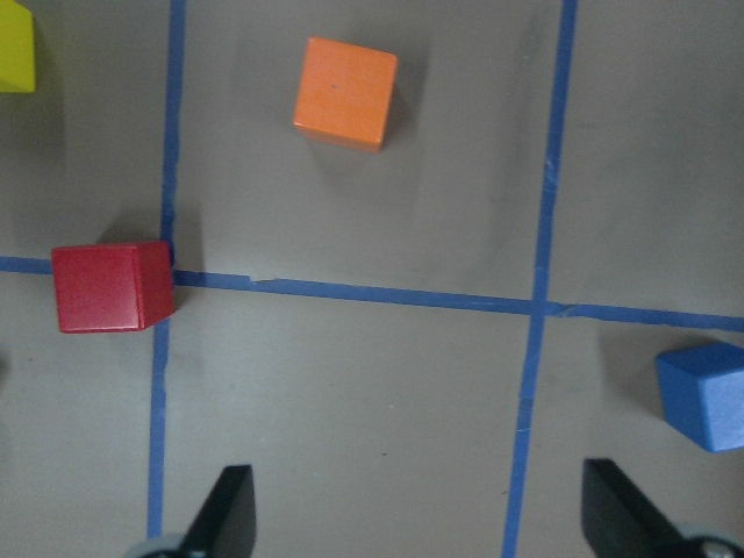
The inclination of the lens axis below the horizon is 83°.
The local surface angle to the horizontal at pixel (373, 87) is 3°.
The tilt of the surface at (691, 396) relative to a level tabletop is 77°.
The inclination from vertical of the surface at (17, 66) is 1°.
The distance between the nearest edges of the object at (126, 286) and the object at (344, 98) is 10.5 cm.
